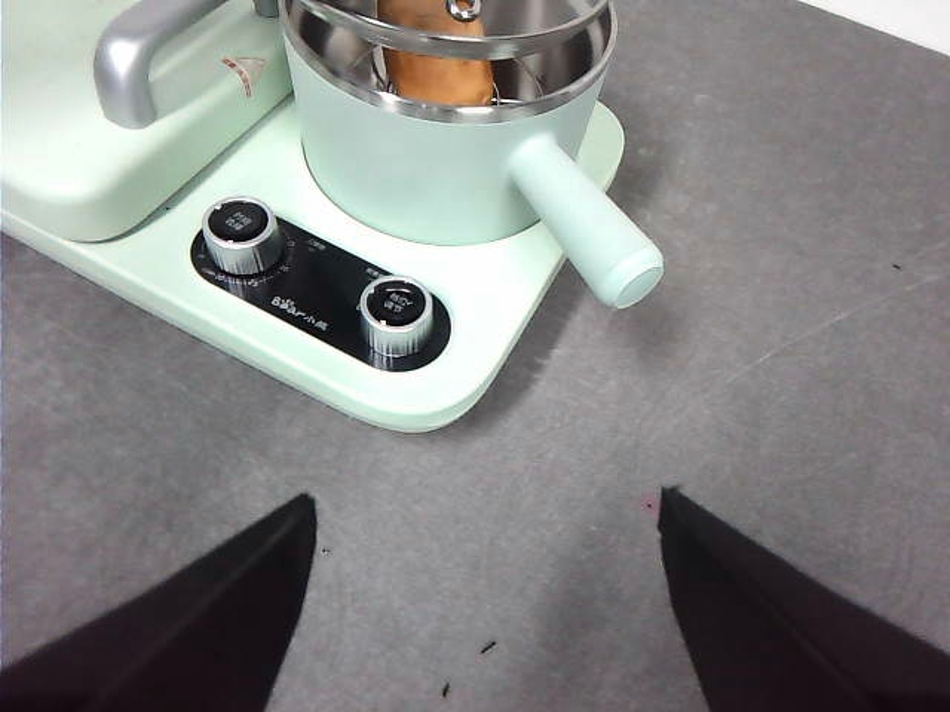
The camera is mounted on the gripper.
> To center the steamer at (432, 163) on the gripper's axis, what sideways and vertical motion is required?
2.5 cm left, then 4.3 cm up
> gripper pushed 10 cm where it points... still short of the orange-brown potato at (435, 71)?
yes
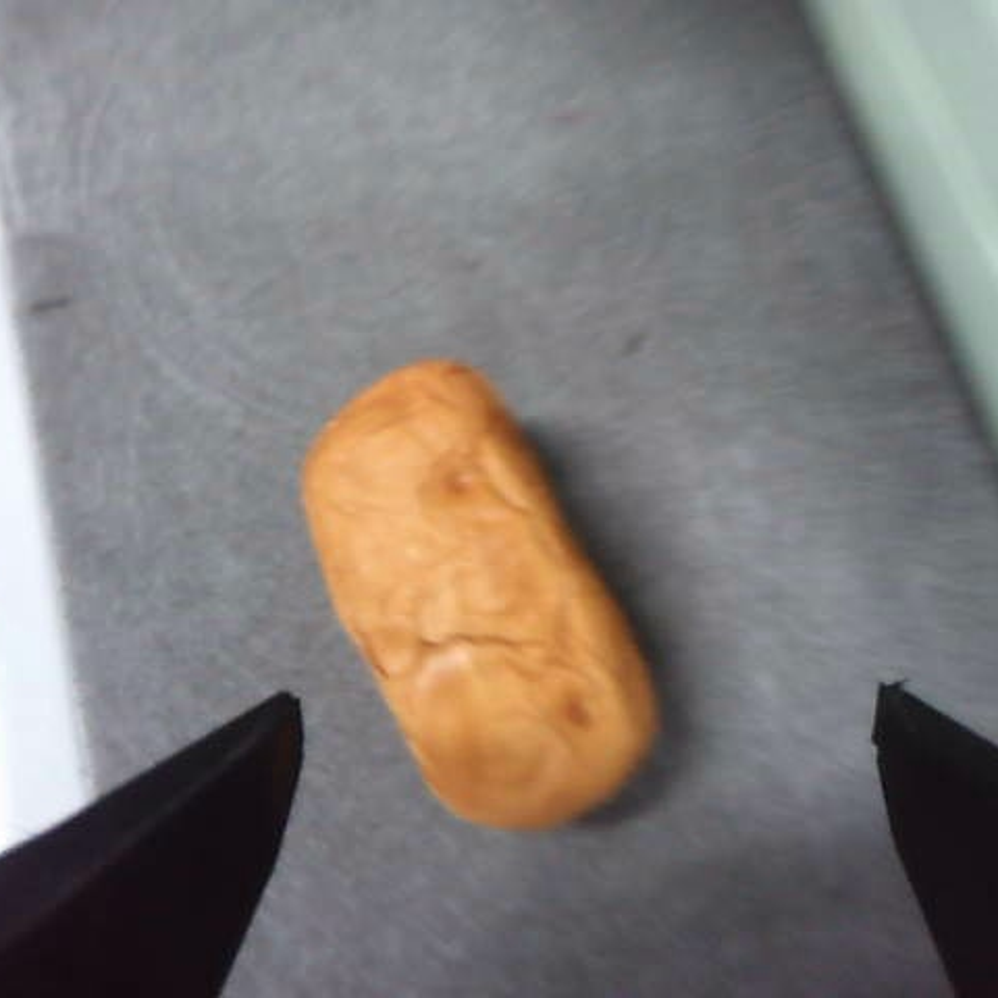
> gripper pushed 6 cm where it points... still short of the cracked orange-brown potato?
no
